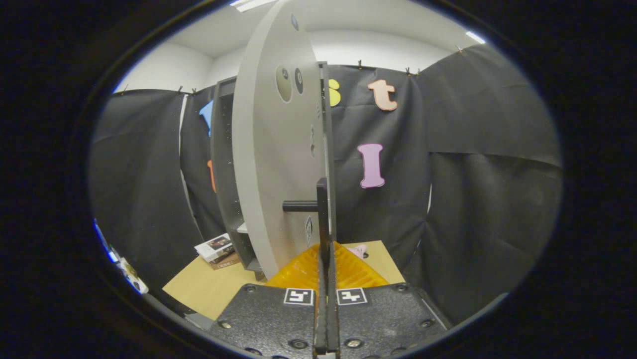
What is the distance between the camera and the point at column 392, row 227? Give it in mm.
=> roughly 1138 mm
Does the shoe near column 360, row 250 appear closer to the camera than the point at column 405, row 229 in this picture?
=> yes
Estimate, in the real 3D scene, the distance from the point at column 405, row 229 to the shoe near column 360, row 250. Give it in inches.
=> roughly 23 in
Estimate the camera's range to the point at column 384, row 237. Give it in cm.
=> roughly 116 cm
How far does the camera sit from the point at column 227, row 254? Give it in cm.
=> roughly 71 cm
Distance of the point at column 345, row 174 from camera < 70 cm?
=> no
